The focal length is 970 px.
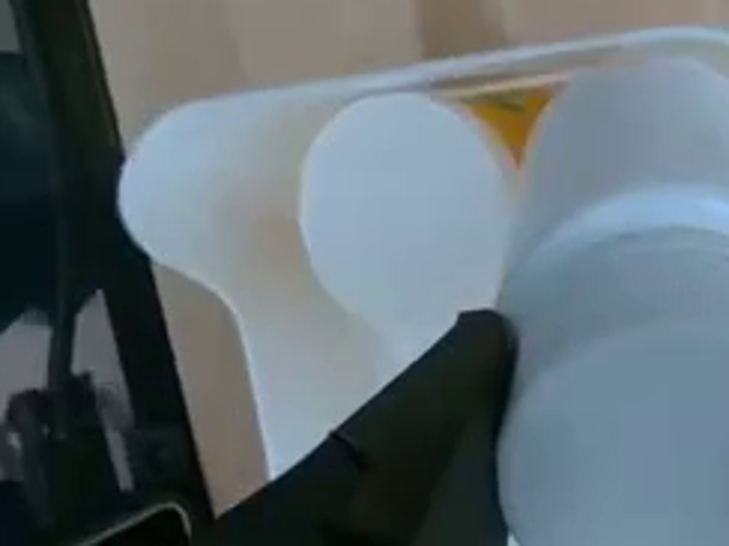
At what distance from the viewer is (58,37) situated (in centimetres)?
31.8

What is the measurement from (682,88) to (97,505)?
9.16 inches

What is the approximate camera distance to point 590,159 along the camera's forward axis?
114 millimetres

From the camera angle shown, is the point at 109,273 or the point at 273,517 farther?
the point at 109,273

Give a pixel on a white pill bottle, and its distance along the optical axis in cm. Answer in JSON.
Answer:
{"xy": [670, 395], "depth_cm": 8.5}

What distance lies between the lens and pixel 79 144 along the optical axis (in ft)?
1.057

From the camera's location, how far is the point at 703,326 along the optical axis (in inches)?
3.22

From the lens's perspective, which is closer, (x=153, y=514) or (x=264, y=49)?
(x=264, y=49)

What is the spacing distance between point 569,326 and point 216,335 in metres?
0.228

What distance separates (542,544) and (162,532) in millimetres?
231

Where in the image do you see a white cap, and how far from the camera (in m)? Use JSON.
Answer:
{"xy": [401, 198], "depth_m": 0.175}

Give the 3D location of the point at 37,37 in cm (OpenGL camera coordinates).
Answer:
(-9.9, 7.4, -32.4)

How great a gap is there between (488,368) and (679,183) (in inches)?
1.16

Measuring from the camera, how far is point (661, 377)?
0.084 metres

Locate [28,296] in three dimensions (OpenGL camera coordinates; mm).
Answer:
(-104, -6, -343)

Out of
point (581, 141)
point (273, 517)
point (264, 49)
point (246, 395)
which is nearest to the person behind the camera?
point (273, 517)

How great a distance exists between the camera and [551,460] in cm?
9.1

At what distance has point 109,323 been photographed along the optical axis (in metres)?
0.326

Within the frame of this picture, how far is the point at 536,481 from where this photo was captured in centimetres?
9.2
